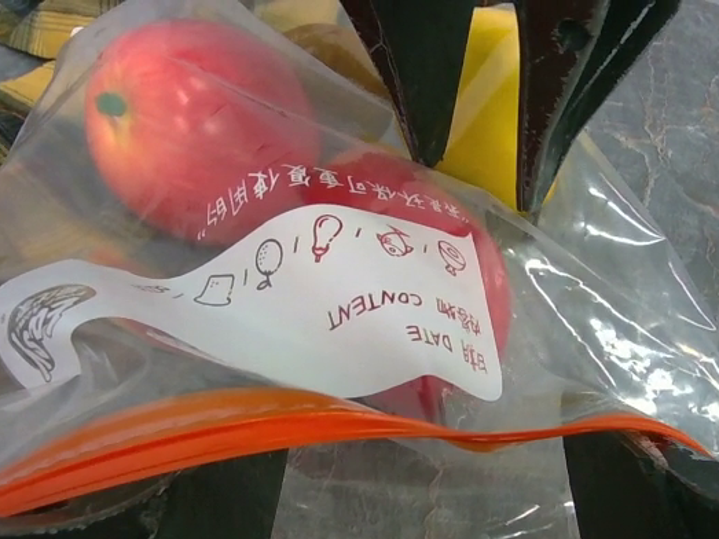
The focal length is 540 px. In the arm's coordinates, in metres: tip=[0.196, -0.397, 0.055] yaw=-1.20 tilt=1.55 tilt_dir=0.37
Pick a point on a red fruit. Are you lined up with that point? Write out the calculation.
Red fruit: pixel (200, 110)
Going straight down, the gripper lands at: (424, 398)
Gap right in the image: about -0.071 m
Gap up in the image: about 0.075 m
Image right, in the arm's axes = (cos(yaw), sin(yaw)) = (cos(-1.20), sin(-1.20)) = (0.362, -0.932)
Image up, in the arm's axes = (-sin(yaw), cos(yaw)) = (0.932, 0.362)
Move = gap right * image right + gap up * image up = -0.071 * (0.362, -0.932) + 0.075 * (0.932, 0.362) = (0.044, 0.093) m
New position = tip + move = (0.196, -0.397) + (0.044, 0.093) = (0.240, -0.304) m
Distance to move = sqrt(0.044^2 + 0.093^2) = 0.103 m
Lined up (within 0.02 m)? 0.103 >= 0.02, so no
